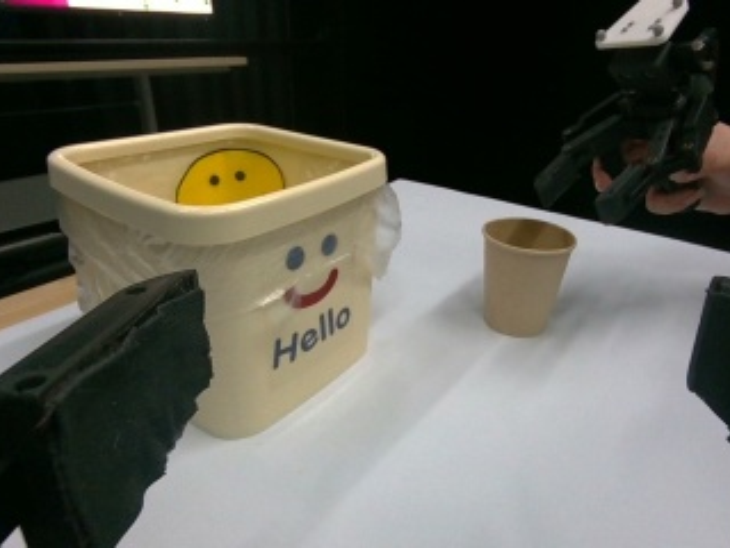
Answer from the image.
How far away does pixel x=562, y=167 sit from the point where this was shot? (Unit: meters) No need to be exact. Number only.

0.37

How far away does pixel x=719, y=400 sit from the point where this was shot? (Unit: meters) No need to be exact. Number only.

0.08

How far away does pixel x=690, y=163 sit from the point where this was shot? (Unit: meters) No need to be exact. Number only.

0.31

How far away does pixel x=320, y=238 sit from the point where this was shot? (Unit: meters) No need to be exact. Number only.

0.29

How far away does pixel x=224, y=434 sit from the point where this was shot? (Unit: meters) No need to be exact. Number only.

0.30

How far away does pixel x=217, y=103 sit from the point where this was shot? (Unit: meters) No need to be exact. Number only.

2.13

